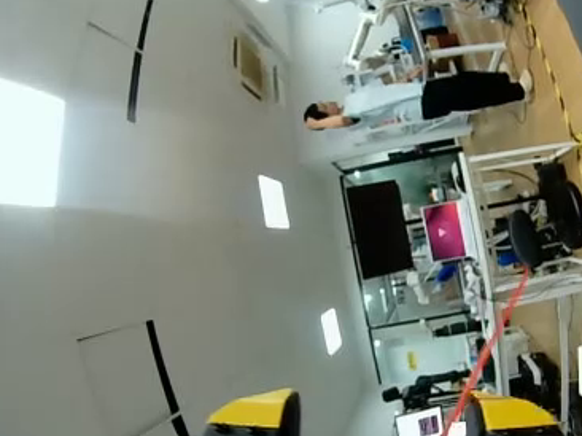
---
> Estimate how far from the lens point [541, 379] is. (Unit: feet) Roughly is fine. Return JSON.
{"value_ft": 7}
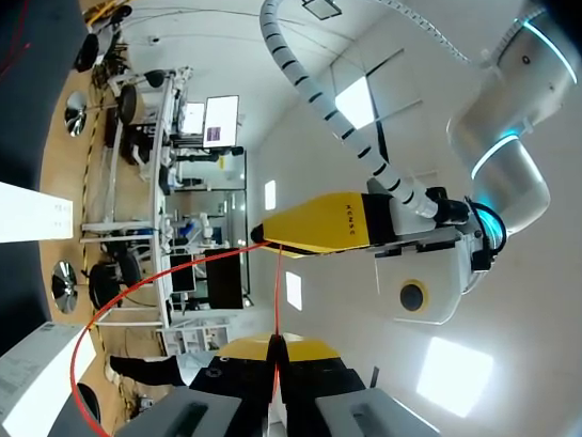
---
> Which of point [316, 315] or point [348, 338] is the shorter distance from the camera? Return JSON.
{"value": "point [348, 338]"}
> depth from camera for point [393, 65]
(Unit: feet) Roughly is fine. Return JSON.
{"value_ft": 5}
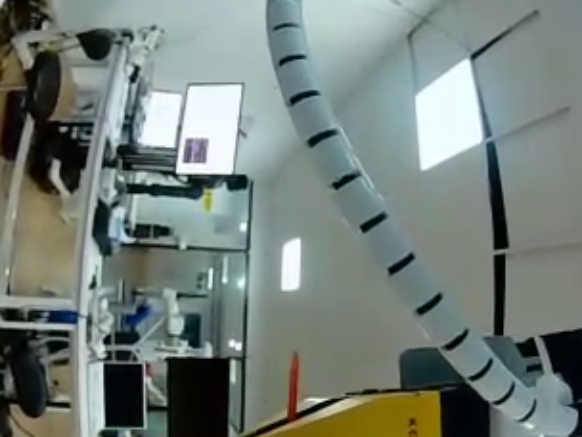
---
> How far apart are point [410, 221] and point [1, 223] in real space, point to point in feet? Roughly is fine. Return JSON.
{"value_ft": 9}
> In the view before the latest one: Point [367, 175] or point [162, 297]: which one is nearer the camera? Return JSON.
{"value": "point [162, 297]"}
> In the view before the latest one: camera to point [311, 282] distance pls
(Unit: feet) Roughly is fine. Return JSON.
{"value_ft": 11}
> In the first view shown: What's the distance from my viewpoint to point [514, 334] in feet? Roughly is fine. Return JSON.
{"value_ft": 10}
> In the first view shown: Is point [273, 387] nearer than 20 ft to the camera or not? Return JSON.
{"value": true}
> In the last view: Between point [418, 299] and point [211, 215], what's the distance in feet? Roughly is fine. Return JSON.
{"value_ft": 20}
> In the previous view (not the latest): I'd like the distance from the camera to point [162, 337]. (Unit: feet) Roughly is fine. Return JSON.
{"value_ft": 11}
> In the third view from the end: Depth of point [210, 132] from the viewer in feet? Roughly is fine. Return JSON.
{"value_ft": 10}
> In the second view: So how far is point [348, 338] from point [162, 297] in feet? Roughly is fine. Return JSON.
{"value_ft": 7}
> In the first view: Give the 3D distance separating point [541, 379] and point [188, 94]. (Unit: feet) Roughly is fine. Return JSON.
{"value_ft": 13}
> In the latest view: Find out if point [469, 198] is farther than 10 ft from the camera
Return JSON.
{"value": false}
